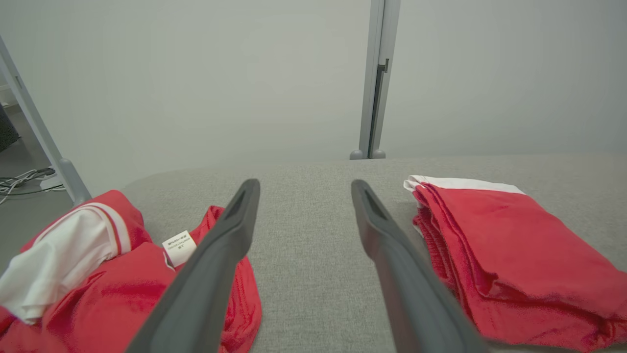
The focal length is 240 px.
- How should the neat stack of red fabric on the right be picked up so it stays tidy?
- Support it from underneath and keep it level so the layers don't come unfolded.
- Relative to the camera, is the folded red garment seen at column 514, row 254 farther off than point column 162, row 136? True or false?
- False
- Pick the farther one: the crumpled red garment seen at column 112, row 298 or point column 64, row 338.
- The crumpled red garment seen at column 112, row 298
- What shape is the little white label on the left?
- It is roughly rectangular.
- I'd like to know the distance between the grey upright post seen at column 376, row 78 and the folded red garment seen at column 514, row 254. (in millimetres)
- Roughly 552 millimetres
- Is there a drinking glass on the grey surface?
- No, there isn't one.
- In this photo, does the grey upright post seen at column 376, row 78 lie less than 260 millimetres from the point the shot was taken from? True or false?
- False
